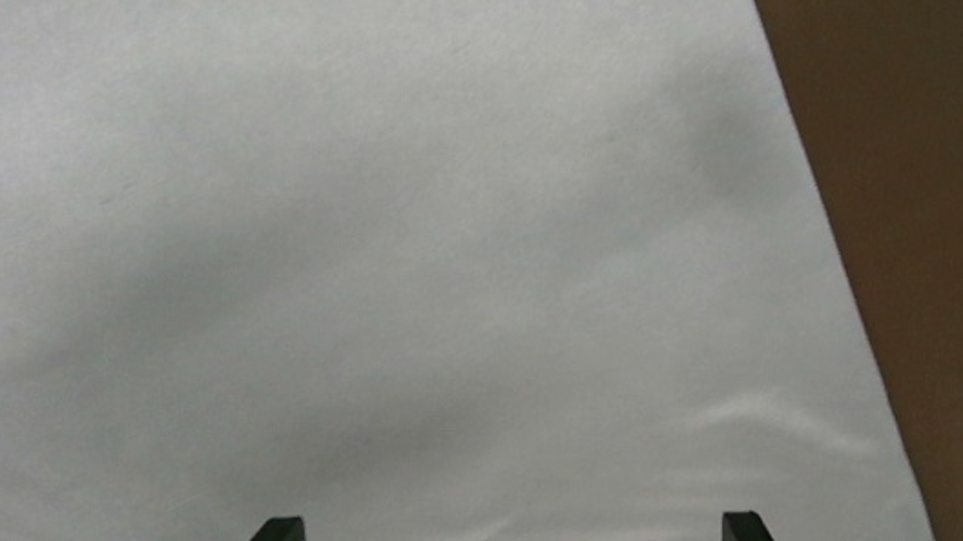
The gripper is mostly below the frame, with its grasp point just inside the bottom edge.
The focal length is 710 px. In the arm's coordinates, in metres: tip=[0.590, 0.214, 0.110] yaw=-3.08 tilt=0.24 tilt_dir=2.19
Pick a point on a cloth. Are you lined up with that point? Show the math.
Cloth: at (402, 224)
Going straight down, the gripper lands at: (491, 326)
Gap right in the picture ≈ -0.030 m
Gap up in the picture ≈ 0.043 m
Picture right, in the arm's axes = (cos(yaw), sin(yaw)) = (cos(-3.08), sin(-3.08)) = (-0.998, -0.062)
Picture up, in the arm's axes = (-sin(yaw), cos(yaw)) = (0.062, -0.998)
Move = gap right × picture right + gap up × picture up = -0.030 × (-0.998, -0.062) + 0.043 × (0.062, -0.998) = (0.033, -0.041) m
New position = tip + move = (0.590, 0.214) + (0.033, -0.041) = (0.623, 0.173) m
Length of the move = √(0.033² + (-0.041)²) = 0.053 m
Lined up (within 0.02 m)? 0.053 ≥ 0.02, so no
